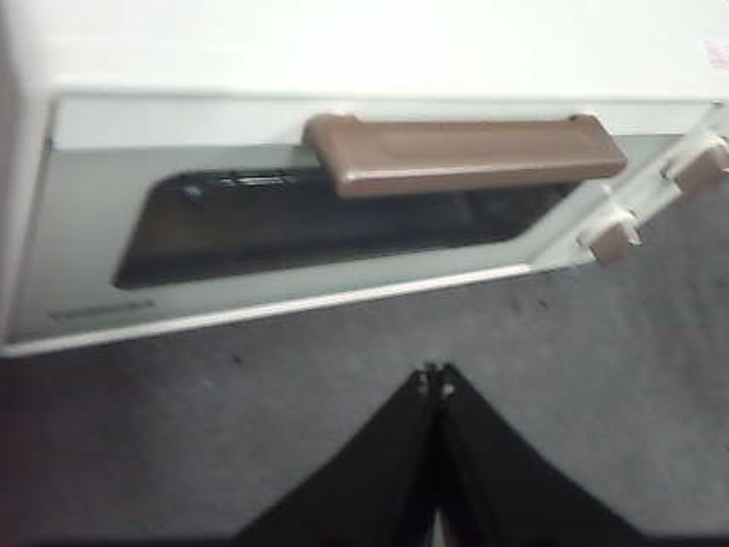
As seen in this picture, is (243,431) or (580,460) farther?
(580,460)

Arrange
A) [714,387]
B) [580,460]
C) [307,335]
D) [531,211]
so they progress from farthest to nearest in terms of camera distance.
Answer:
[714,387]
[580,460]
[307,335]
[531,211]

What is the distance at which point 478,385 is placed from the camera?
46.3cm

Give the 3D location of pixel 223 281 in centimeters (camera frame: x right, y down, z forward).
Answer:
(-6.1, 0.3, 34.8)

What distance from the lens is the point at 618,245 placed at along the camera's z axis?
0.453 metres

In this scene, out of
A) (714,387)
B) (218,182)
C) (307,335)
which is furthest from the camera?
(714,387)

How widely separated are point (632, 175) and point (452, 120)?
0.166 meters

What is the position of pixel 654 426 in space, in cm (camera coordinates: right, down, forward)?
(19.1, 10.1, 50.5)

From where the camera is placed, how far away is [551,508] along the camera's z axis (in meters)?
0.083

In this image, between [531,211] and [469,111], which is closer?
[469,111]

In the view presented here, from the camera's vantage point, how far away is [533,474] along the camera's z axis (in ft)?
0.299

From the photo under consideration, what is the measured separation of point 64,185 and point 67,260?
4.9 centimetres

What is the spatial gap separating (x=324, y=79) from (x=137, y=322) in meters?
0.164

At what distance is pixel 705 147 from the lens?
0.390m

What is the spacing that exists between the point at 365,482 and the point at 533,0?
0.271 m

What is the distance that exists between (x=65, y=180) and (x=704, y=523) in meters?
0.428

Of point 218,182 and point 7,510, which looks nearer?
point 218,182

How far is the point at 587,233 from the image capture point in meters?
0.456

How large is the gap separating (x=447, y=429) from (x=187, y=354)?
30.8cm

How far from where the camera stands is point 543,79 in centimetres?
29.1

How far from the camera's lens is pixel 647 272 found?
1.902ft

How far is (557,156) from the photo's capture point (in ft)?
0.936

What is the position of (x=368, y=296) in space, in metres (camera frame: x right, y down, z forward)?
(0.002, 0.013, 0.430)
